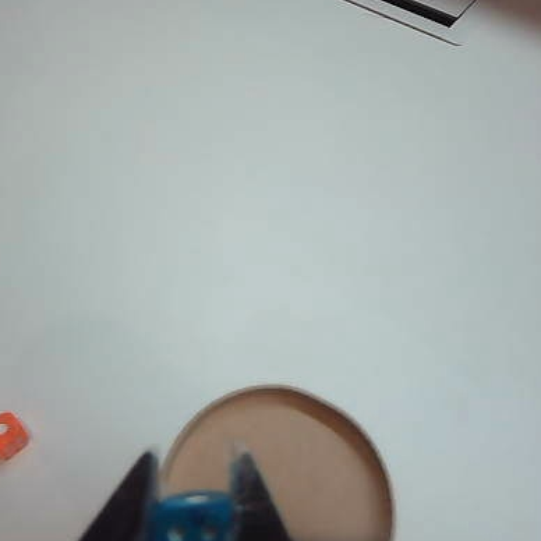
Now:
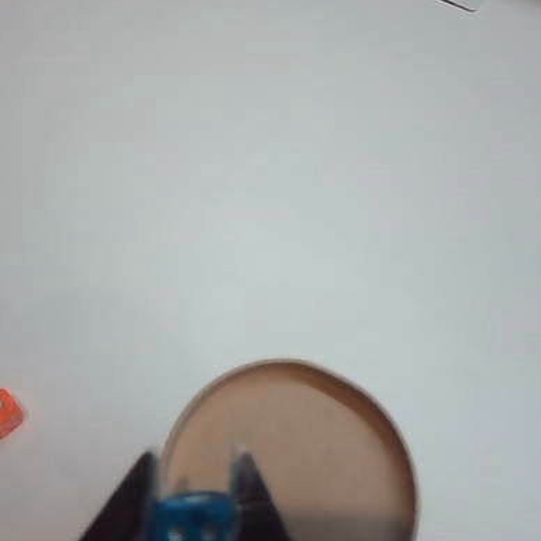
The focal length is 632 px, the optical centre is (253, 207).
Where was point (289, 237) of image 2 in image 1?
[281, 265]
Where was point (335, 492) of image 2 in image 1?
[319, 508]
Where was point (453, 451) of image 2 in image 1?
[437, 470]
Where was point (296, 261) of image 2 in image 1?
[288, 288]
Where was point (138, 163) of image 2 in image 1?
[138, 194]
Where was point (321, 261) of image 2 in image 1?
[312, 288]
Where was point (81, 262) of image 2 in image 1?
[83, 290]
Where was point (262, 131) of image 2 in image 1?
[256, 162]
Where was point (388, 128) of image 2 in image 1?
[376, 159]
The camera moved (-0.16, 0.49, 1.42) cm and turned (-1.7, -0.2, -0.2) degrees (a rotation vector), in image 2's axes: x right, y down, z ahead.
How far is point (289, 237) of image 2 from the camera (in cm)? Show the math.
Match in image 1: (281, 265)
Lens distortion: small
Corrected for the turn = (281, 265) rotated by (1.7, 0.2, 0.2) degrees = (283, 246)
Shift in y = 246 − 237 = 9 px, too small to triangulate
Depth ≈ 28.1 cm
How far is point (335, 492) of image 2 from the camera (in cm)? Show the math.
Match in image 1: (319, 508)
Lens distortion: small
Corrected for the turn = (319, 508) rotated by (1.7, 0.2, 0.2) degrees = (319, 486)
Shift in x = 319 − 335 = -16 px
Pixels from centre = 319 − 253 = 66 px
Depth = (focal length × move right − pixels from centre × move ahead) ÷ shift = (632 × (-0.16) − 66 × 1.42) ÷ (-16) = (-101.12 − 93.72) ÷ (-16) = -194.84 ÷ (-16) = 12.2 cm
